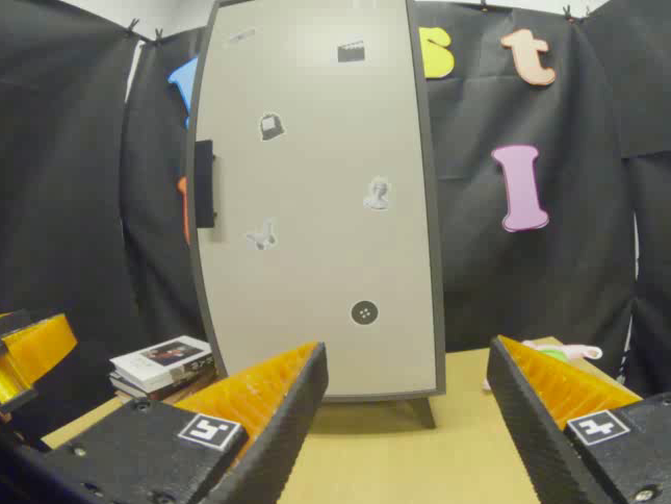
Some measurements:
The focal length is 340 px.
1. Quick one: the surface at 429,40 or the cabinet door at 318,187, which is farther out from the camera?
surface at 429,40
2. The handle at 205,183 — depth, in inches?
19.1
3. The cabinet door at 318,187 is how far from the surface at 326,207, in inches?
1.4
